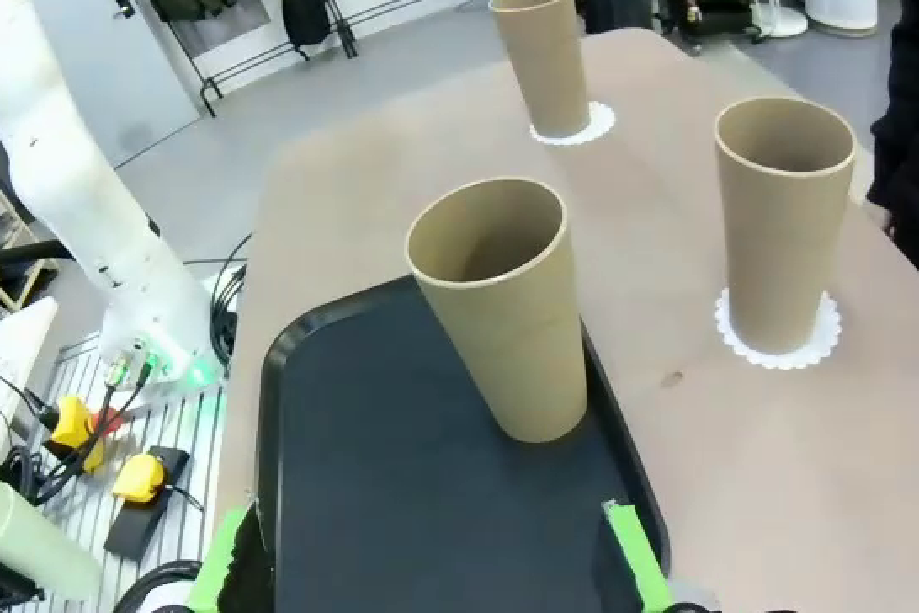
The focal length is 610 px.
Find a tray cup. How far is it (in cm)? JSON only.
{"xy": [505, 305], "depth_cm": 28.6}
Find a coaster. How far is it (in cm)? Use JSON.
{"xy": [823, 329], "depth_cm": 36.8}
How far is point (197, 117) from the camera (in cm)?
373.5
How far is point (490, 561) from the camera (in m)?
0.35
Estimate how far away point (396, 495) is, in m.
0.41
